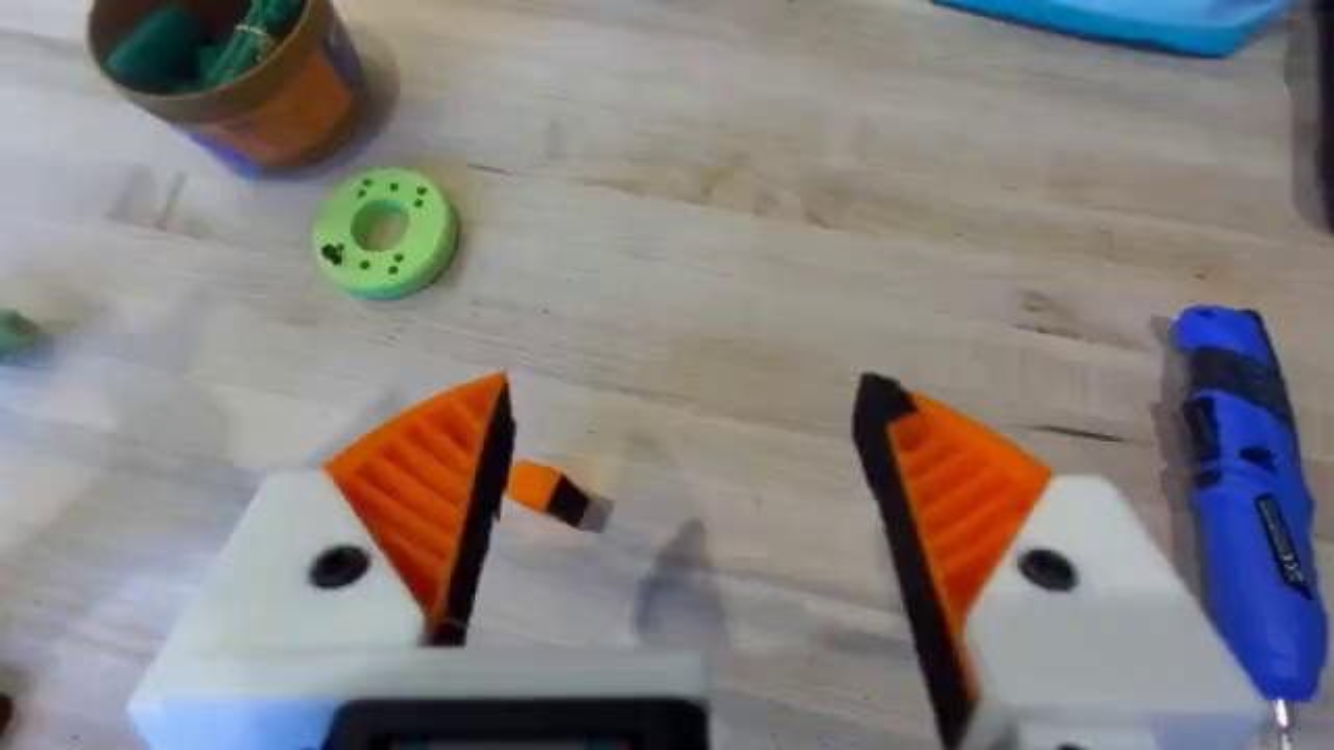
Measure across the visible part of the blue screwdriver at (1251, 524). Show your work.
Physical span ~ 20.1 cm
Endpoints: (1212, 307), (1284, 701)
Span in pixels = sqrt((1284 - 1212)**2 + (701 - 307)**2) = 401 px
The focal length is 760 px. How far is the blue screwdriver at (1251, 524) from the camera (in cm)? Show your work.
Distance = focal length * physical span / span in pixels = 760 * 20.1 / 401 = 38.1 cm
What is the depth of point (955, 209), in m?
0.488
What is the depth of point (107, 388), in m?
0.483
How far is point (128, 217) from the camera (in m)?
0.524
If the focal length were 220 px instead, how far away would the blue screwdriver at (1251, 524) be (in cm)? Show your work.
Distance = focal length * physical span / span in pixels = 220 * 20.1 / 401 = 11.0 cm
